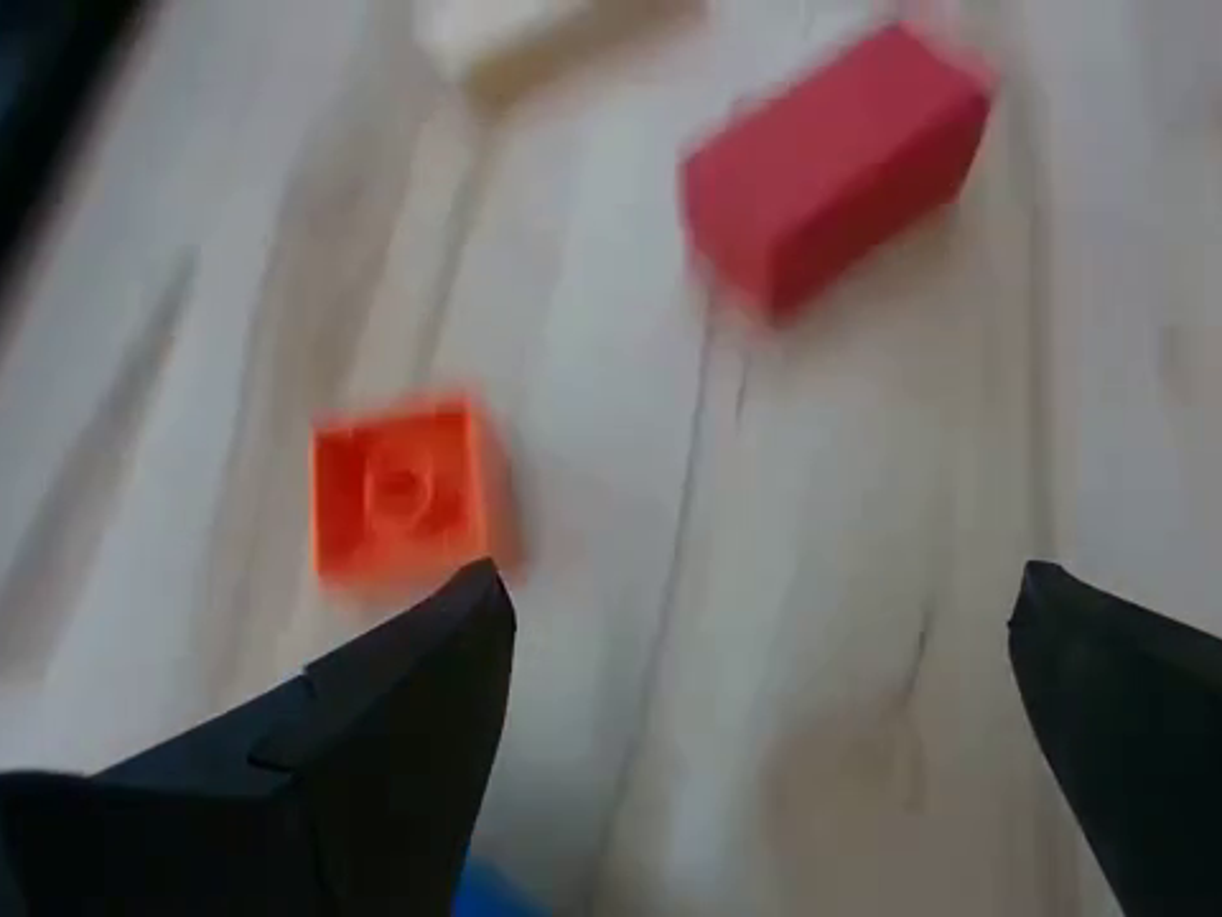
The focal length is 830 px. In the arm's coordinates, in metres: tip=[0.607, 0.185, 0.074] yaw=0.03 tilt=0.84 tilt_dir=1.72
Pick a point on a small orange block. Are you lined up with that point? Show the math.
Small orange block: pixel (400, 492)
Going straight down, the gripper lands at: (772, 690)
Error right in the picture ≈ -0.065 m
Error up in the picture ≈ 0.032 m
Picture right, in the arm's axes = (cos(yaw), sin(yaw)) = (cos(0.03), sin(0.03)) = (1.000, 0.030)
Picture up, in the arm's axes = (-sin(yaw), cos(yaw)) = (-0.030, 1.000)
Move = error right × picture right + error up × picture up = -0.065 × (1.000, 0.030) + 0.032 × (-0.030, 1.000) = (-0.066, 0.030) m
Target = tip + move = (0.607, 0.185) + (-0.066, 0.030) = (0.541, 0.215) m
Length of the move = √((-0.066)² + 0.030²) = 0.072 m
Lined up (within 0.02 m)? 0.072 ≥ 0.02, so no
